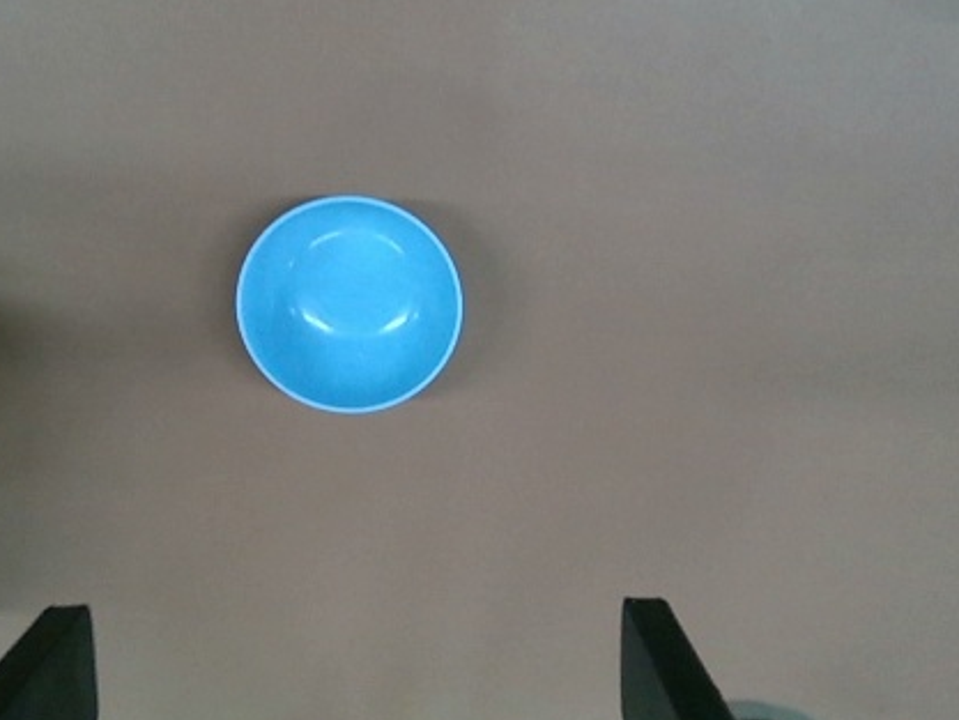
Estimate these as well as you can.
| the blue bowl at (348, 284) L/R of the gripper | Left. |
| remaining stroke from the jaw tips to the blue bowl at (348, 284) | 407 millimetres. |
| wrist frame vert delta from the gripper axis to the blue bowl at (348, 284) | Up 25 millimetres. |
